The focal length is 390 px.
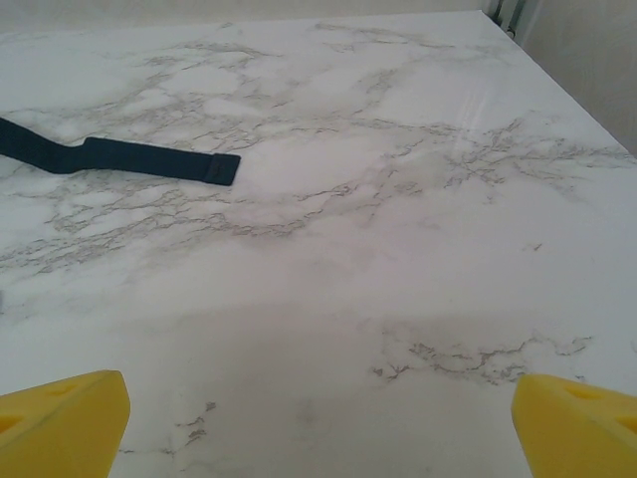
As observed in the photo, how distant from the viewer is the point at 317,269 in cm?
18.7

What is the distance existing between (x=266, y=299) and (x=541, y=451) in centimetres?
11.9

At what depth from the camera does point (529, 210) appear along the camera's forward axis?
0.702ft

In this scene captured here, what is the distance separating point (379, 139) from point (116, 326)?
0.183 meters

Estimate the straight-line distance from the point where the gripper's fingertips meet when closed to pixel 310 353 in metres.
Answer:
0.068

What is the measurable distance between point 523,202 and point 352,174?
0.319 feet

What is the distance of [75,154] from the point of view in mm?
232

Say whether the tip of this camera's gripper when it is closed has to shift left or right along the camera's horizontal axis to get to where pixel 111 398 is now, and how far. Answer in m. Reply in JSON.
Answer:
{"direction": "left", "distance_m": 0.048}

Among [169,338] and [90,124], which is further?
[90,124]

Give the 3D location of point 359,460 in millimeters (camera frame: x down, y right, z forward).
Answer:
(78, 14, 136)

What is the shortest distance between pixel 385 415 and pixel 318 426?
0.025 m

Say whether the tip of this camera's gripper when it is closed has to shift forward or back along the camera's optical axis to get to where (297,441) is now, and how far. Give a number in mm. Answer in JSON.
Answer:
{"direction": "forward", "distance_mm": 46}

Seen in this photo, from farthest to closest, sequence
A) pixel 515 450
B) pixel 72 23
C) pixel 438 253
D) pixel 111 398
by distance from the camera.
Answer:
pixel 72 23 > pixel 438 253 > pixel 515 450 > pixel 111 398

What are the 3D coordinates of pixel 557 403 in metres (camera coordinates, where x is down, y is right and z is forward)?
(0.033, 0.048, 0.077)

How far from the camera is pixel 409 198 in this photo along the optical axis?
218mm

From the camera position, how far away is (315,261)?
19.0cm

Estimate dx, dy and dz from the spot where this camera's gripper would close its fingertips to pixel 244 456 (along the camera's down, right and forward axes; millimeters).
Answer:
(41, -28, 42)

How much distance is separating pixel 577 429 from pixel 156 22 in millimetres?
413

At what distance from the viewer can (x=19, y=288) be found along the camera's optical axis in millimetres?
177

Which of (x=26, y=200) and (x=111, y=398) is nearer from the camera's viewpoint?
(x=111, y=398)

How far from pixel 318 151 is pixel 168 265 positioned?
0.112 metres

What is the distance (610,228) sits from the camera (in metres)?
0.206

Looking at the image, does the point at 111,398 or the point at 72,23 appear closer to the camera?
the point at 111,398

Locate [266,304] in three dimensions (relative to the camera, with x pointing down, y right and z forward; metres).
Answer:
(0.029, -0.024, 0.174)

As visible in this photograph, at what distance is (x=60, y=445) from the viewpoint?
7.1 centimetres

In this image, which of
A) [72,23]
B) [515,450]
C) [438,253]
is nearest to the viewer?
[515,450]

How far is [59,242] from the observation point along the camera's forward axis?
19.4 centimetres
